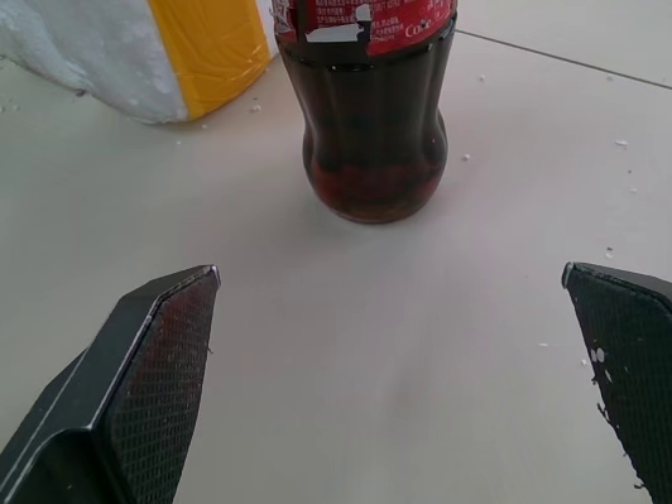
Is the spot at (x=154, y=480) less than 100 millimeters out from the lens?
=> yes
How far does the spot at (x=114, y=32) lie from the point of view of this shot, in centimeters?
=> 18.8 centimeters.
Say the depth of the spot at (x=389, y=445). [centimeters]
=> Close to 15.2 centimeters.
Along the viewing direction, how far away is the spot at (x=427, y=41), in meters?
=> Roughly 0.139 meters from the viewpoint.
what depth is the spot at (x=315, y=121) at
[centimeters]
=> Approximately 16.6 centimeters.
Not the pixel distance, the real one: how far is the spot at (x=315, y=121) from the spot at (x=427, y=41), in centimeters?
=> 4.5 centimeters or so.
